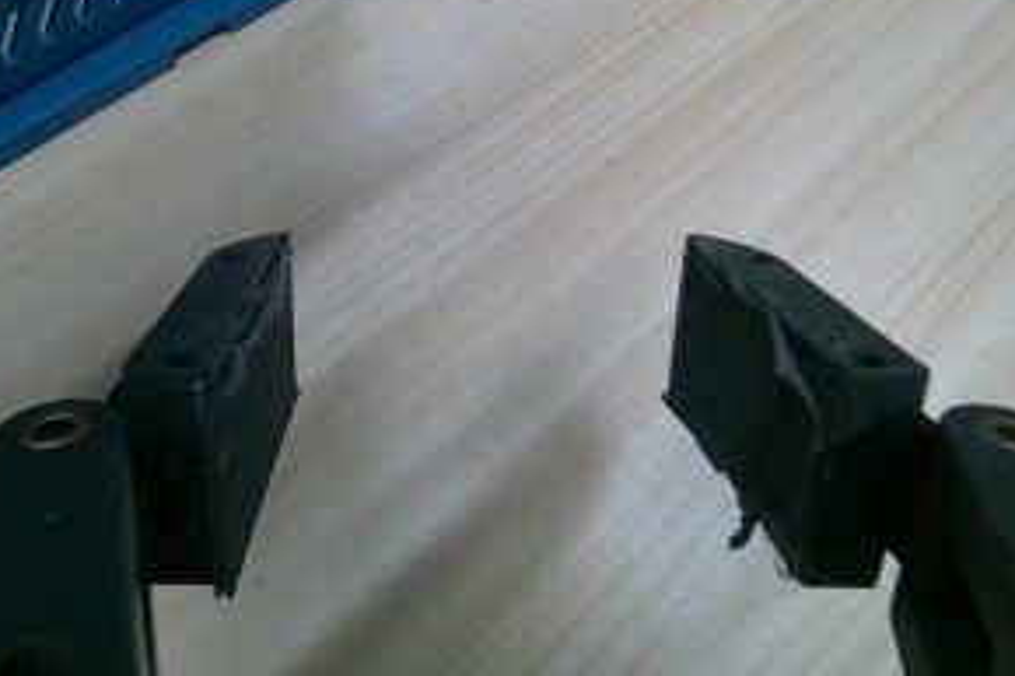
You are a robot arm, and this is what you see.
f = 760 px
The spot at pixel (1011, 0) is 0.0 in above the table.
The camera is 4.6 in above the table.
